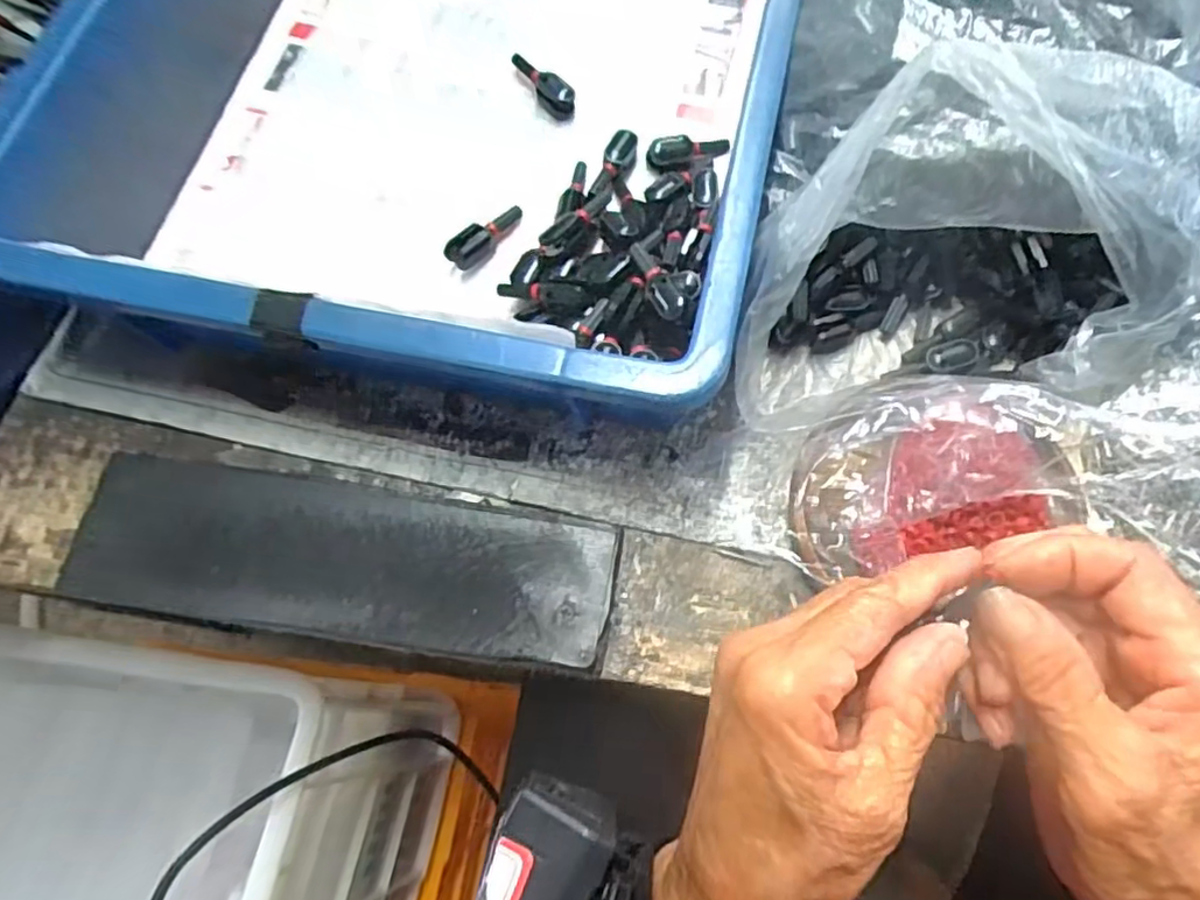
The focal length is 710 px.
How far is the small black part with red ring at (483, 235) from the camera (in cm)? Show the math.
Endpoints: (450, 262), (520, 207)
Actual size ≈ 4.1 cm
Apparent size = sqrt((520 - 450)^2 + (262 - 207)^2) = 89 px
Depth = focal length * actual size / apparent size = 710 * 4.1 / 89 = 32.7 cm
